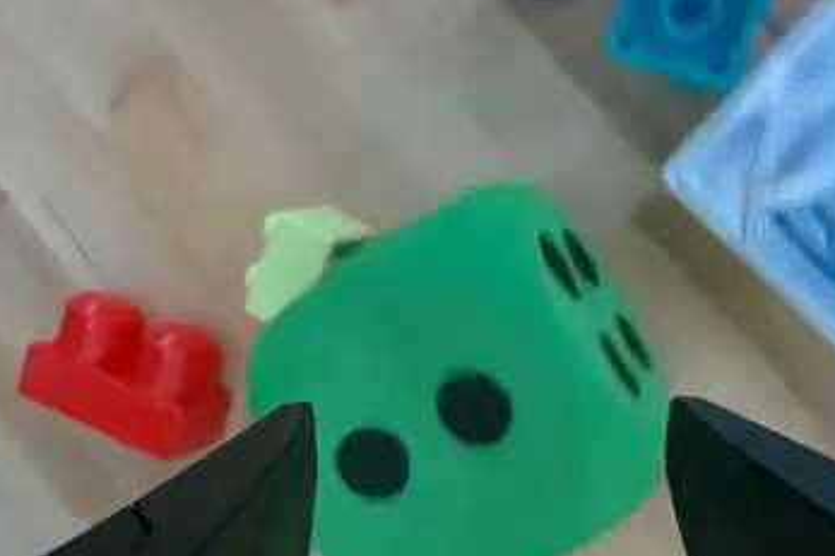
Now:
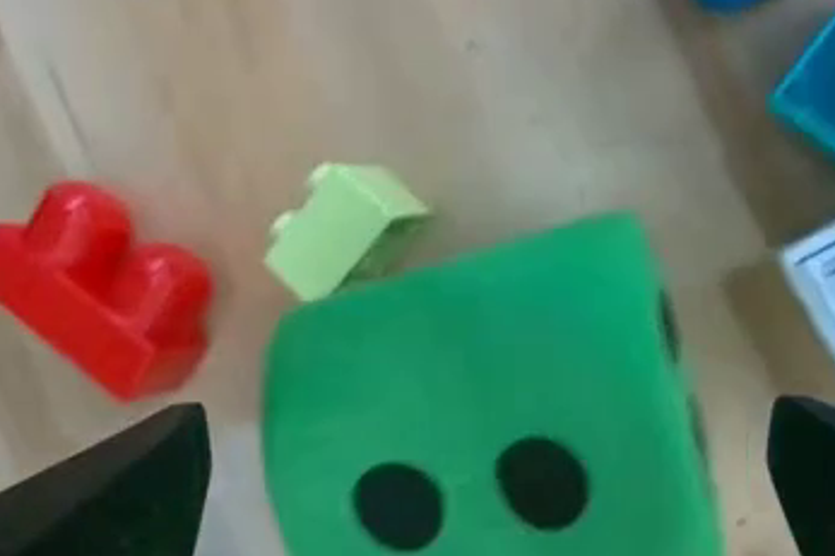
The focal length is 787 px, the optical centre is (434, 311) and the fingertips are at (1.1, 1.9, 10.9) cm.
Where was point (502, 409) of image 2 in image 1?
[428, 360]
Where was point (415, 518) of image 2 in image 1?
[388, 469]
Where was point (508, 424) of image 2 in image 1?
[436, 372]
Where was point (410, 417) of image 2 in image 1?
[362, 389]
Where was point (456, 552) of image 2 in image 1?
[426, 486]
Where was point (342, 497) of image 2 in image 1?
[329, 468]
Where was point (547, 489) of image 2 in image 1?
[480, 414]
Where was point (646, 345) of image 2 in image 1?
[534, 277]
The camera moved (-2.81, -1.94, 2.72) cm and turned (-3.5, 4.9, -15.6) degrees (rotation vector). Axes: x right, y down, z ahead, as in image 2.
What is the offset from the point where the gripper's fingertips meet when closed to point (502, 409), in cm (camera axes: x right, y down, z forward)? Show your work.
In image 1: (428, 360)
Lens distortion: small
Corrected for the turn = (428, 360) rotated by (3.5, -4.9, 15.6) degrees = (355, 300)
Parallax in x = 355 − 502 = -147 px
Pixels from centre = 355 − 434 = -79 px
Depth = (focal length × move right − pixels from centre × move ahead) ÷ parallax = (787 × (-2.81) − (-79) × 2.72) ÷ (-147) = (-2211.47 − (-214.88)) ÷ (-147) = -1996.59 ÷ (-147) = 13.6 cm
Right of the camera = (x − centre x) × depth ÷ focal length = (502 − 434) × 13.6 ÷ 787 = 1.2 cm
Down from the camera = (y − centre y) × depth ÷ focal length = (409 − 311) × 13.6 ÷ 787 = 1.7 cm
Offset = (right, down, depth) − fingertips = (1.2, 1.7, 13.6) − (1.1, 1.9, 10.9) = (0.1, -0.2, 2.7) cm
Between the fingers? no
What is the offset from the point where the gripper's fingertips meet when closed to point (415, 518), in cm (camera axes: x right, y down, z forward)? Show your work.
In image 1: (388, 469)
Lens distortion: small
Corrected for the turn = (388, 469) rotated by (3.5, -4.9, 15.6) degrees = (287, 394)
Parallax in x = 287 − 415 = -128 px
Pixels from centre = 287 − 434 = -147 px
Depth = (focal length × move right − pixels from centre × move ahead) ÷ parallax = (787 × (-2.81) − (-147) × 2.72) ÷ (-128) = (-2211.47 − (-399.84)) ÷ (-128) = -1811.63 ÷ (-128) = 14.2 cm
Right of the camera = (x − centre x) × depth ÷ focal length = (415 − 434) × 14.2 ÷ 787 = -0.3 cm
Down from the camera = (y − centre y) × depth ÷ focal length = (518 − 311) × 14.2 ÷ 787 = 3.7 cm
Offset = (right, down, depth) − fingertips = (-0.3, 3.7, 14.2) − (1.1, 1.9, 10.9) = (-1.4, 1.8, 3.3) cm
Between the fingers? no
